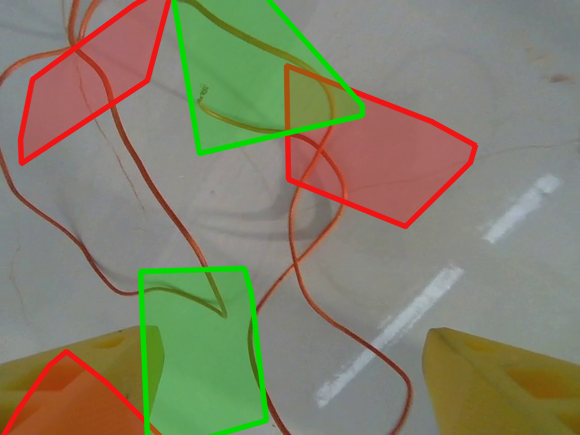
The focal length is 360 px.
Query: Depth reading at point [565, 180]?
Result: 12.4 cm
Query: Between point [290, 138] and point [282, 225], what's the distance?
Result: 3.7 cm
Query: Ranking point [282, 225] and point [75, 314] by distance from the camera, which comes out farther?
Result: point [75, 314]
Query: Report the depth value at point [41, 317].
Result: 20.4 cm
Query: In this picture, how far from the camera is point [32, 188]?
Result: 18.1 cm
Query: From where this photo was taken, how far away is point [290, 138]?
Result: 14.3 cm
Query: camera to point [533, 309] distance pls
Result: 13.7 cm
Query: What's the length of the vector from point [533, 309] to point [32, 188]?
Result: 23.7 cm
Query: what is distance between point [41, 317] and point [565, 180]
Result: 26.3 cm
